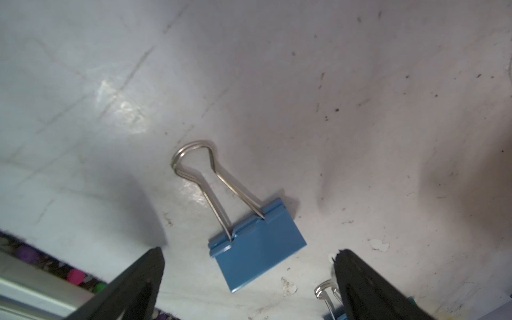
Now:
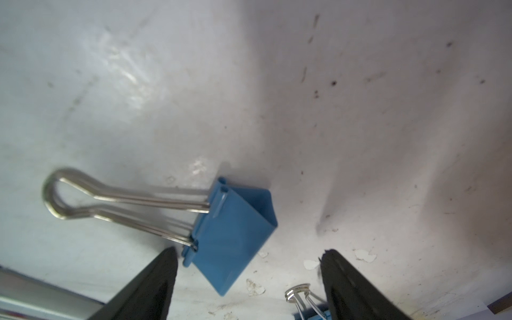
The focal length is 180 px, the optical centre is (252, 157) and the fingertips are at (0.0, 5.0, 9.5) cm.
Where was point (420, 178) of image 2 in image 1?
[411, 170]
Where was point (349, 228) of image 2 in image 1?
[362, 219]
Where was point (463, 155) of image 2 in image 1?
[438, 148]
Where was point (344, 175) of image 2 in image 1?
[352, 173]
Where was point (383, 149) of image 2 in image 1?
[377, 150]
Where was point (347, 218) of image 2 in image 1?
[359, 210]
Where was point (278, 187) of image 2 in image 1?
[304, 188]
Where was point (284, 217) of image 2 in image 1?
[309, 213]
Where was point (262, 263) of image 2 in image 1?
[294, 259]
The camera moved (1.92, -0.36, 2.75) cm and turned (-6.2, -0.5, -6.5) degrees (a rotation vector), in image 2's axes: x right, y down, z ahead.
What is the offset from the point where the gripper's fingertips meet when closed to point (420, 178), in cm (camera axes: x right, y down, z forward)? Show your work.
Match in image 1: (411, 170)
Lens distortion: small
Corrected for the turn = (411, 170) rotated by (6.2, 0.5, 6.5) degrees = (411, 169)
Disparity in x = 411 - 420 = -9 px, too small to triangulate
Estimated depth ≈ 10.0 cm
Right of the camera = (x - centre x) · depth / focal length = (420 - 252) · 10.0 / 180 = 9.3 cm
Down from the camera = (y - centre y) · depth / focal length = (178 - 157) · 10.0 / 180 = 1.2 cm
Offset = (right, down, depth) - fingertips = (9.3, 1.2, 10.0) - (0.0, 5.0, 9.5) = (9.3, -3.8, 0.5) cm
If I closed now, would that point be between the fingertips? no
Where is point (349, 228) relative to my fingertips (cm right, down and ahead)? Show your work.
Match in image 1: (362, 219)
Lens distortion: small
Corrected for the turn = (362, 219) rotated by (6.2, 0.5, 6.5) degrees = (354, 210)
Disparity in y = 210 - 228 = -18 px
Pixels from centre = 210 - 157 = 53 px
Depth = (focal length · move down - pixels from centre · move ahead) / disparity = (180 · (-0.36) - 53 · 2.75) / (-18) = (-64.8 - 145.75) / (-18) = -210.55 / (-18) = 11.7 cm
Right of the camera ≈ 6.4 cm
Down from the camera ≈ 4.3 cm
Offset = (right, down, depth) - fingertips = (6.4, 4.3, 11.7) - (0.0, 5.0, 9.5) = (6.4, -0.7, 2.2) cm
If I closed now, would that point be between the fingertips? no
